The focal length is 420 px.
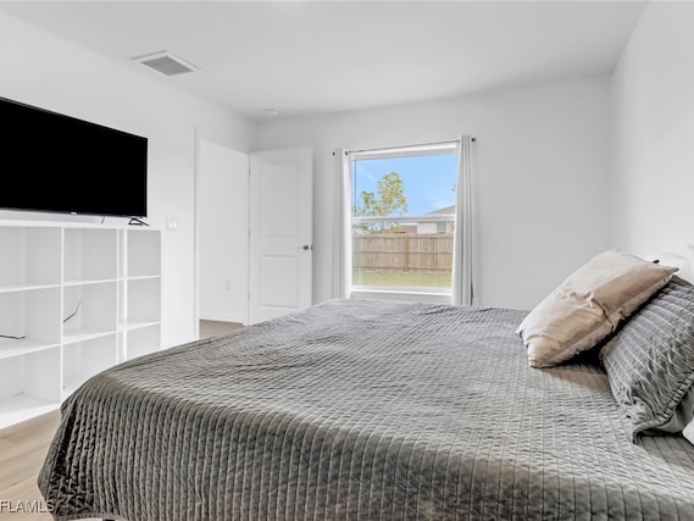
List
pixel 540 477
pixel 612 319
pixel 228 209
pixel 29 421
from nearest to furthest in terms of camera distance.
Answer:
pixel 540 477, pixel 612 319, pixel 29 421, pixel 228 209

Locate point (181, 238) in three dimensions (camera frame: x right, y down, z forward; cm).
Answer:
(-159, -21, 409)

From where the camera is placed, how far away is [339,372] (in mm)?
1249

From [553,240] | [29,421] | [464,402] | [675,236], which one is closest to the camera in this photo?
[464,402]

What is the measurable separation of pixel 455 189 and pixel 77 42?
3.33 m

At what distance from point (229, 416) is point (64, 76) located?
3.23m

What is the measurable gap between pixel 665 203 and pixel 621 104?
1.36m

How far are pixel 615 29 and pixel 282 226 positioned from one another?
349 centimetres

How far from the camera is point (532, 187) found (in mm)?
3836

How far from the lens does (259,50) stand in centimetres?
318

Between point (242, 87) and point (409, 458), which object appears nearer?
point (409, 458)

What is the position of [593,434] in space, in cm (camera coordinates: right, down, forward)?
(50, 35, 83)

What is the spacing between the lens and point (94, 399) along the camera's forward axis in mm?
1164

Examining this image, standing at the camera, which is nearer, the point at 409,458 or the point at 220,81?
the point at 409,458

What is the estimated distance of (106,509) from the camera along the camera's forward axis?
1131mm

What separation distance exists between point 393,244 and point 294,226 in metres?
1.14

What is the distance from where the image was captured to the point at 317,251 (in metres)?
4.76

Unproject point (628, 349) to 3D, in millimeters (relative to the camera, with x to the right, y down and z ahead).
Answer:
(730, 231, 1063)

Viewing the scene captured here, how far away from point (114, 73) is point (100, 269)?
1.58 metres

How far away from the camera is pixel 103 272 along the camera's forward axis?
3.18m

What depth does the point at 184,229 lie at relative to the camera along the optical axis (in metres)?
4.12

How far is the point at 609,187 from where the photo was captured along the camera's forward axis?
3584mm
